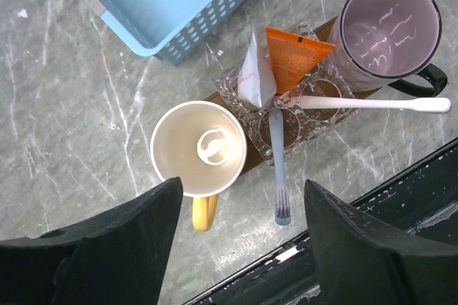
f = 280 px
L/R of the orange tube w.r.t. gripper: Right
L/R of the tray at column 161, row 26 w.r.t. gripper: Left
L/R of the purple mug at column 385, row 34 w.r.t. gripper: Right
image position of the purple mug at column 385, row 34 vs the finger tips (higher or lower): Higher
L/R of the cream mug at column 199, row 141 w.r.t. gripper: Left
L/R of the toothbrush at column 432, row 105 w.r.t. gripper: Right
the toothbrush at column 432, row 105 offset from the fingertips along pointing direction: 6.3 centimeters
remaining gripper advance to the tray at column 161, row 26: 26.4 centimeters
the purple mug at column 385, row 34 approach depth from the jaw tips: 21.8 centimeters
